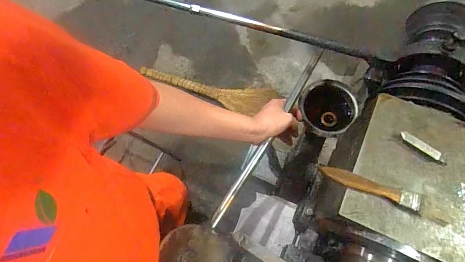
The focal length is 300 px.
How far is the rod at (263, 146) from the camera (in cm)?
53.9
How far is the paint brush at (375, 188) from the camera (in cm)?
33.8
